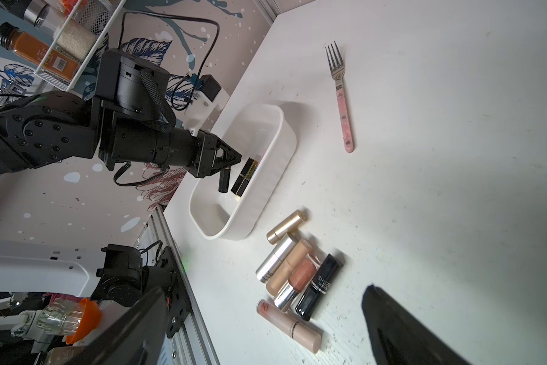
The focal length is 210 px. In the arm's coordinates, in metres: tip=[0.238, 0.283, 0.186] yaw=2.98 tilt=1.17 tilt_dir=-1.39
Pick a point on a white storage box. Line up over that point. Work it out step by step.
White storage box: pixel (260, 134)
Going straight down, the gripper lands at: (371, 314)
Error right in the picture ≈ -0.147 m
Error up in the picture ≈ 0.322 m
Picture right, in the arm's axes = (cos(yaw), sin(yaw)) = (cos(2.98), sin(2.98)) = (-0.987, 0.161)
Picture up, in the arm's axes = (-sin(yaw), cos(yaw)) = (-0.161, -0.987)
Move = error right · picture right + error up · picture up = -0.147 · (-0.987, 0.161) + 0.322 · (-0.161, -0.987) = (0.093, -0.341) m
New position = tip + move = (0.238, 0.283) + (0.093, -0.341) = (0.331, -0.058) m
Distance to move = √(0.093² + (-0.341)²) = 0.353 m
Lined up before the move (within 0.02 m)? 0.353 ≥ 0.02, so no
